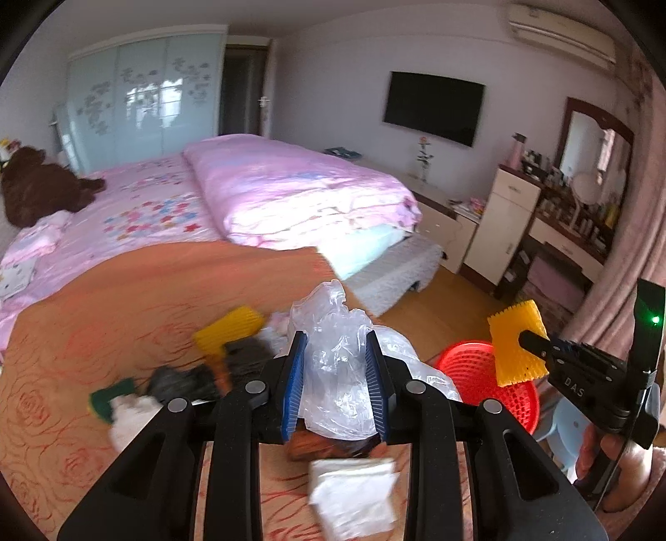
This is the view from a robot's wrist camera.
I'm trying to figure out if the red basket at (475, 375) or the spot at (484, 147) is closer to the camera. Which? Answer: The red basket at (475, 375).
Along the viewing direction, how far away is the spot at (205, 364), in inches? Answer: Roughly 7.8 inches.
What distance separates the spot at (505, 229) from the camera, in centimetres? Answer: Roughly 122.4 centimetres.
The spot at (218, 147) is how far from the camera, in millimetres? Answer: Roughly 1319 millimetres.
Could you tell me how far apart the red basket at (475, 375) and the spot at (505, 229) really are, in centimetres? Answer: Roughly 119.3 centimetres.
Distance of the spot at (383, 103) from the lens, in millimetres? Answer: Roughly 1979 millimetres.
